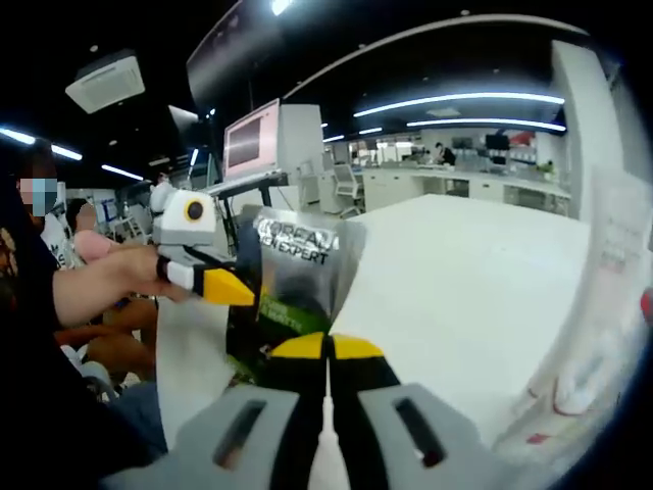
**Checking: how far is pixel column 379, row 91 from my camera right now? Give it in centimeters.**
~374.0 centimeters.

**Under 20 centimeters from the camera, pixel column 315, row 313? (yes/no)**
Yes.

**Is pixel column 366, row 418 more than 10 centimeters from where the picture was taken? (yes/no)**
No.

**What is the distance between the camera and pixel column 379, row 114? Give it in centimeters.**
~453.3 centimeters.

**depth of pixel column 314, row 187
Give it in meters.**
~4.370 meters.

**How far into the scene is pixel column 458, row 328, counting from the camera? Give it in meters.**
~0.205 meters.

